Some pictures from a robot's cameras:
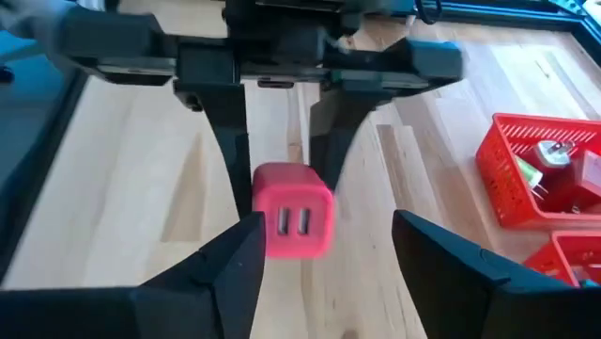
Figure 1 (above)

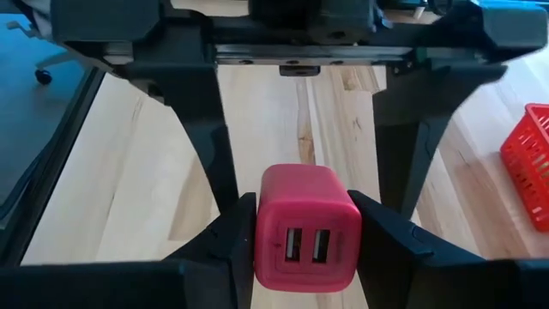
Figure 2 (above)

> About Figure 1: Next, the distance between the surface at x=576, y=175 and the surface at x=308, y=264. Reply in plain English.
The distance is about 0.273 metres.
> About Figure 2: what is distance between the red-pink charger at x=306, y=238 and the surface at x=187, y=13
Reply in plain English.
Roughly 0.085 metres in a straight line.
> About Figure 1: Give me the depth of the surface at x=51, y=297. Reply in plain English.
0.035 metres or so.
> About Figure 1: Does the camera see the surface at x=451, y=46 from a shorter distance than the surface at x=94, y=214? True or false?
True.
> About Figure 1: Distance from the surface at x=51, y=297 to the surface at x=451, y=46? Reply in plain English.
Close to 0.174 metres.
